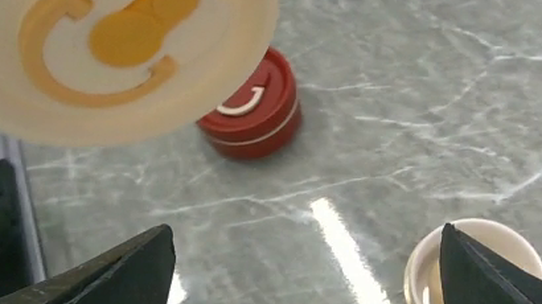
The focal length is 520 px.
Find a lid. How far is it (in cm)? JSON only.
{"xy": [263, 105], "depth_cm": 53.1}
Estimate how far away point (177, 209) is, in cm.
55.2
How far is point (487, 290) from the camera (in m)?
0.10
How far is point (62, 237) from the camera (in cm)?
55.3
